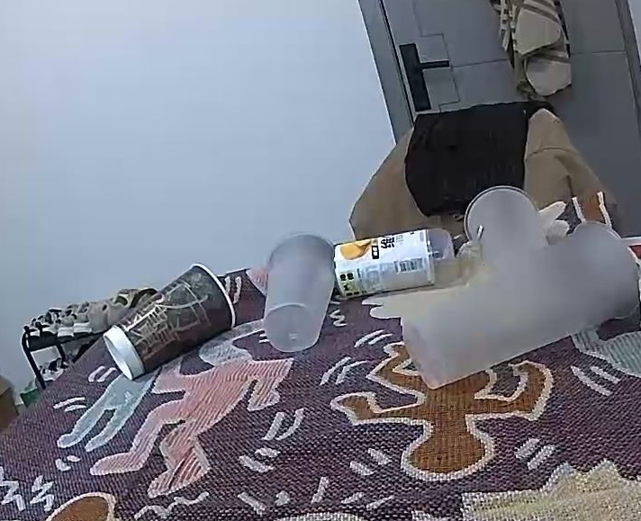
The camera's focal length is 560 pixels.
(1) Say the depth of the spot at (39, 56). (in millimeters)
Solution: Maybe 1941mm.
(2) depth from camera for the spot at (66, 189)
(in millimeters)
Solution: The depth is 2096mm.
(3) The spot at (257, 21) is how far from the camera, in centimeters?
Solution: Approximately 182.5cm.
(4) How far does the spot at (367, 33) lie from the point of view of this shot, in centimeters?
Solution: Around 178.8cm.
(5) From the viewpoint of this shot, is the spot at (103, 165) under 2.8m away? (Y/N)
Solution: Y
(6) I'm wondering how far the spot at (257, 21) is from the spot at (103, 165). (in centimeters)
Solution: Best guess: 79.4cm.
